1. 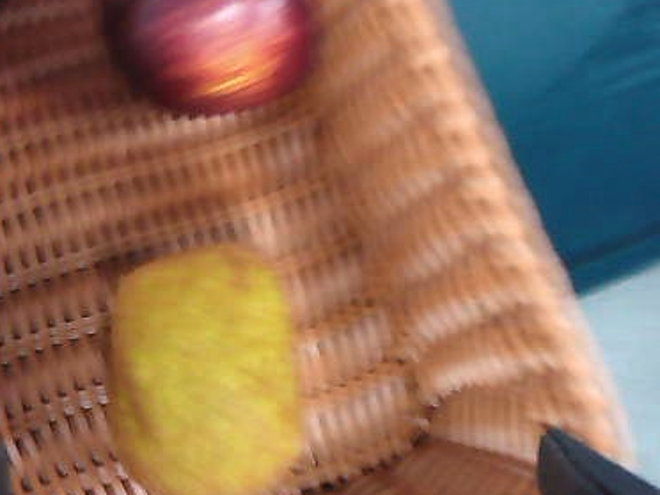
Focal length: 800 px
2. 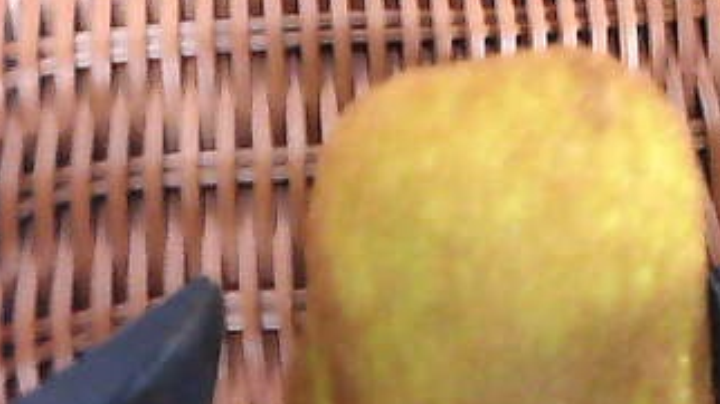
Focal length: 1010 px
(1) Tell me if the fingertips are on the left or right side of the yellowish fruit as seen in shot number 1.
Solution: right
